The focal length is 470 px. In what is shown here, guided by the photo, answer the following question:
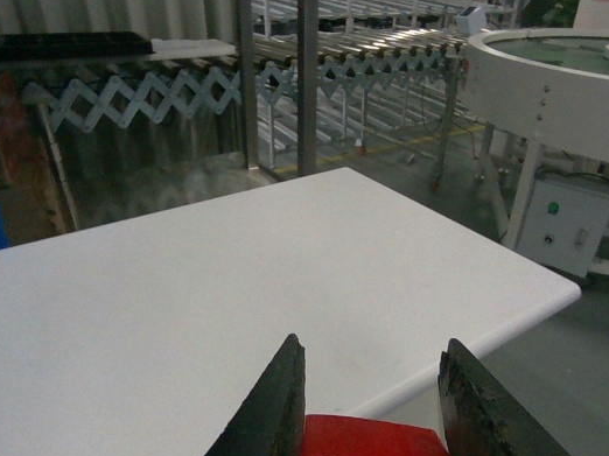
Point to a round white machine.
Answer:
(579, 88)

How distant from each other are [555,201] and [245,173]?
1081 millimetres

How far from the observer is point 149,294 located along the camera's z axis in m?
0.566

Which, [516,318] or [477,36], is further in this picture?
[477,36]

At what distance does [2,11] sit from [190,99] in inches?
33.89

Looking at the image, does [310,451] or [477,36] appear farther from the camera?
[477,36]

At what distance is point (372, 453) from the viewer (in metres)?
0.079

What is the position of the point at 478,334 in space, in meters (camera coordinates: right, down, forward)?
(0.189, 0.116, 0.496)

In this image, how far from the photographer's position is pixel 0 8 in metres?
1.915

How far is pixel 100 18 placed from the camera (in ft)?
6.797

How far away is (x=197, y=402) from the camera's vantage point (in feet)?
1.363

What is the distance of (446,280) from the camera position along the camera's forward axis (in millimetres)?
587

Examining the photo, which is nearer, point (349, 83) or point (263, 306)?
point (263, 306)

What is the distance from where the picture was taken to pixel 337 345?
481 mm

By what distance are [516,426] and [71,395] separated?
1.473 ft

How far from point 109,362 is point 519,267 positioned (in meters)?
0.505

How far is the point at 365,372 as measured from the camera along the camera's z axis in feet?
1.465

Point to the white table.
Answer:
[181,296]

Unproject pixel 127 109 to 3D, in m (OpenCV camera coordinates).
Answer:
(-0.593, -0.398, 1.623)
